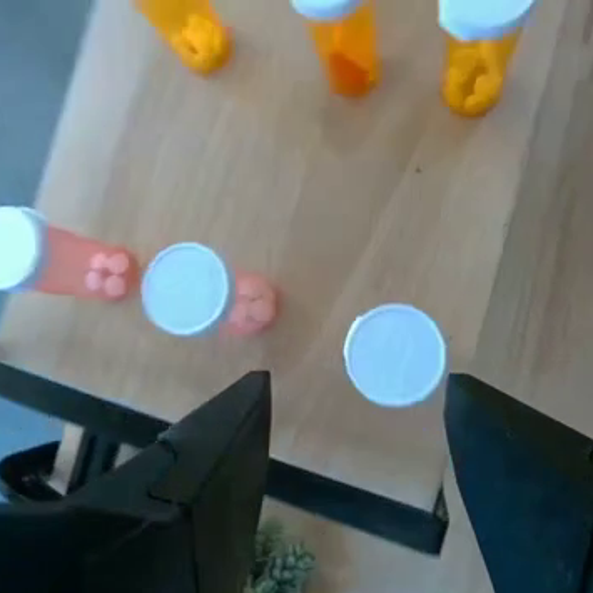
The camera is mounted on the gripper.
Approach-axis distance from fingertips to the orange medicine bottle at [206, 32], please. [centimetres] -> 13.3 cm
